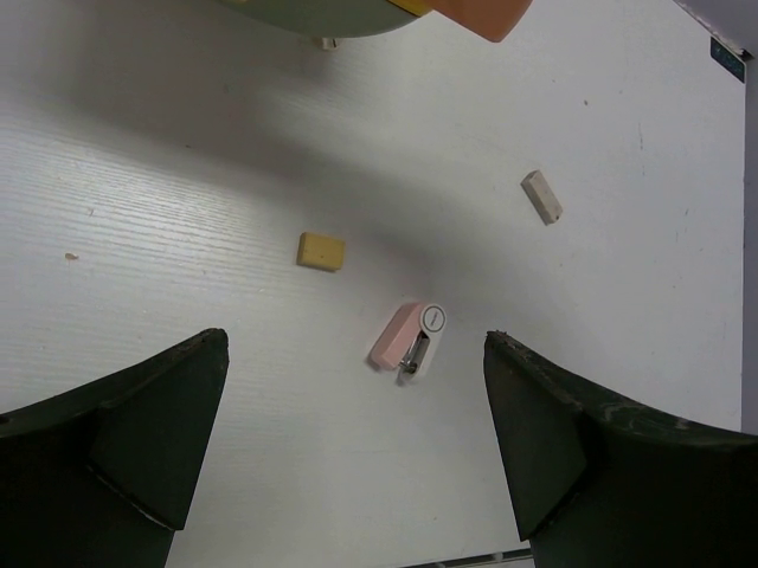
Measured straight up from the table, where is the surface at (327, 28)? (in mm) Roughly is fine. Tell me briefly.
It's 52 mm up.

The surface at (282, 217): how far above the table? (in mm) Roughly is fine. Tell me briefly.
Its height is 0 mm.

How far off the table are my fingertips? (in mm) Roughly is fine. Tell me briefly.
The tips are 193 mm up.

